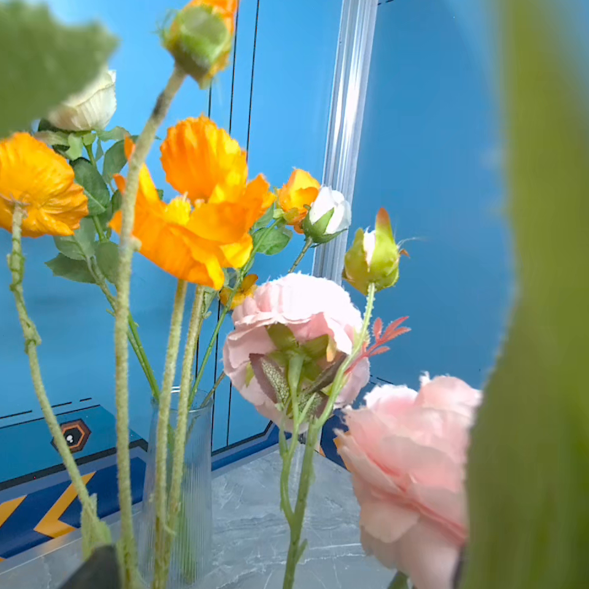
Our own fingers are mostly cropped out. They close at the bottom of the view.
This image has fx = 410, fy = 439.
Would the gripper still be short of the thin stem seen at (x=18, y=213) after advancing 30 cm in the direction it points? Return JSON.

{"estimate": false}

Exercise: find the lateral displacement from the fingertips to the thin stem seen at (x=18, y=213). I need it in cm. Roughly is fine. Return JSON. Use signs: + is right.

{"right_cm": -15}

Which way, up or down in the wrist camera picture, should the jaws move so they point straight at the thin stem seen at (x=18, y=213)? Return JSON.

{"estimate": "up"}

